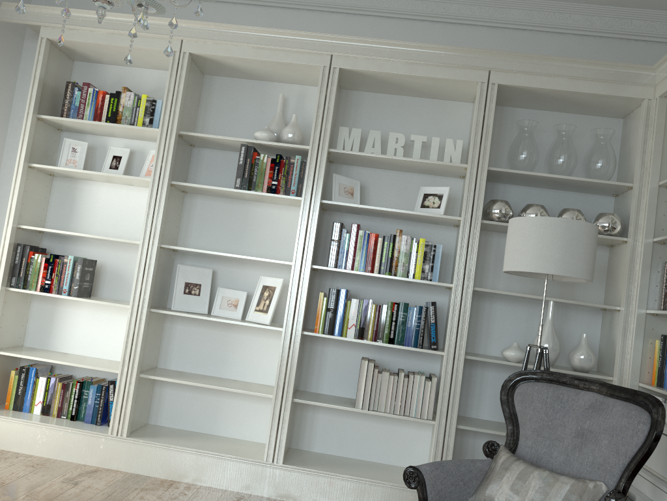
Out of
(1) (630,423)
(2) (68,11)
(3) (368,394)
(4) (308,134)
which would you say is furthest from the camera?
(4) (308,134)

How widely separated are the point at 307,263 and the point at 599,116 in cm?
215

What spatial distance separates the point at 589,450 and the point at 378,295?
5.73 ft

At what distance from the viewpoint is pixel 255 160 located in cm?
365

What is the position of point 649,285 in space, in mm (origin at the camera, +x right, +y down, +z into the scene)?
(1797, 198, 3290)

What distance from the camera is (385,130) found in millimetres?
3920

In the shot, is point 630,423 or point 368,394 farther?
point 368,394

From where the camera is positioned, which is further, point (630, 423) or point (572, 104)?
point (572, 104)

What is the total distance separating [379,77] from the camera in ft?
12.1

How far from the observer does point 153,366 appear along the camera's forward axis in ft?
12.6

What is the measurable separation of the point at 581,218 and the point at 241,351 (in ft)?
7.56

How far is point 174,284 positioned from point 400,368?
154 cm

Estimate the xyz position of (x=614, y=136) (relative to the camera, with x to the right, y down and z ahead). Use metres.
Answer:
(1.84, -0.75, 3.78)

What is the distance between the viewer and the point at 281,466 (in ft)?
11.2

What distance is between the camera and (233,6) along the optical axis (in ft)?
13.4

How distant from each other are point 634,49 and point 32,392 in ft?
14.9

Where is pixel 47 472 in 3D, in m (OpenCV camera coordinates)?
(-1.64, 1.27, 3.30)

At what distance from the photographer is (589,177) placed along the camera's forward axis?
142 inches

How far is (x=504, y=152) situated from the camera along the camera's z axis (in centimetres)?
383

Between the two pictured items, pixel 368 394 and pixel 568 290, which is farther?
pixel 568 290

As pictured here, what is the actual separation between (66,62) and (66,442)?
2.57 metres

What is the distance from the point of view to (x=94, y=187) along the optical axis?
4.07 m

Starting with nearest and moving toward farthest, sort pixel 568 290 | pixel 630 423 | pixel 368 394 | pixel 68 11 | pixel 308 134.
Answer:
1. pixel 68 11
2. pixel 630 423
3. pixel 368 394
4. pixel 568 290
5. pixel 308 134
